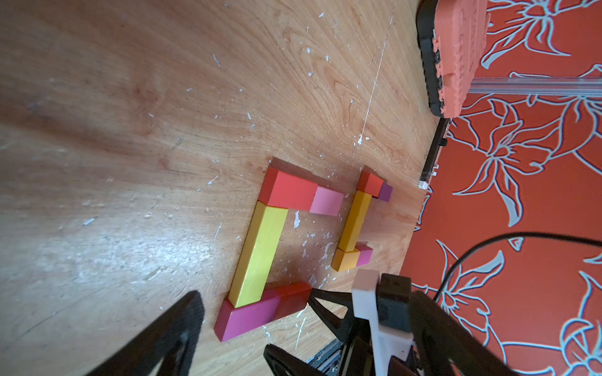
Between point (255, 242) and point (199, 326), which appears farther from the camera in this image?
point (255, 242)

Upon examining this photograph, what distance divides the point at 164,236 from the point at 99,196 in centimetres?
4.2

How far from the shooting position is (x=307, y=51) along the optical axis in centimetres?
18.6

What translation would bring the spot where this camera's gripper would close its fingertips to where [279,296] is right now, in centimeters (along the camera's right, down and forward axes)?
(-2.7, 6.6, 13.4)

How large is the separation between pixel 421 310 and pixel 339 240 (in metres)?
0.248

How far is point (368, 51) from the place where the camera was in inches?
10.01

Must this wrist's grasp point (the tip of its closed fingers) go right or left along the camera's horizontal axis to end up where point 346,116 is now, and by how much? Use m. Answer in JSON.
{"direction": "right", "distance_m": 0.051}

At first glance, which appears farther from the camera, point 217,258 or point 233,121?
point 217,258

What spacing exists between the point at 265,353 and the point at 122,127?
206 mm

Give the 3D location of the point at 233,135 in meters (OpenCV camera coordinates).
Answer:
(-0.052, -0.032, 0.155)

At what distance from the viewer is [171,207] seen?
137 mm

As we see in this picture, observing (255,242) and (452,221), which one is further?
(452,221)

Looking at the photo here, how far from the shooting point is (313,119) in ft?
0.701

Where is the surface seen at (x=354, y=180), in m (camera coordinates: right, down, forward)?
(0.074, -0.002, 0.311)

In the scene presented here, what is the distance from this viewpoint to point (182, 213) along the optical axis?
5.64 inches

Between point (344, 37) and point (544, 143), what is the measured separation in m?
0.765

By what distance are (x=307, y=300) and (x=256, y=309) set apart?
93 millimetres

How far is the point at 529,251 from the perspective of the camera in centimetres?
59.9

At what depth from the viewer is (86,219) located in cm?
10.9

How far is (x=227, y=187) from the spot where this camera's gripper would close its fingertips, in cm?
10.1

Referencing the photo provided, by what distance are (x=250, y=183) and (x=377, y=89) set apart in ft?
0.724

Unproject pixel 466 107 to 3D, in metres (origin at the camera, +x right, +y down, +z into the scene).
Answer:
(0.568, -0.246, 0.740)

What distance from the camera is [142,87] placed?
0.111m

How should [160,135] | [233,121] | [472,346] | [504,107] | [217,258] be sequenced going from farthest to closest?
1. [504,107]
2. [217,258]
3. [233,121]
4. [160,135]
5. [472,346]

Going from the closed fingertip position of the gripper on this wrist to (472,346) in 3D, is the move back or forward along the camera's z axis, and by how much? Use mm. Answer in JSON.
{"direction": "back", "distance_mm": 32}

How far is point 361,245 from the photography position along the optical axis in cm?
39.6

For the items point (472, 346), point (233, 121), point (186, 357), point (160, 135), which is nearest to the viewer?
point (472, 346)
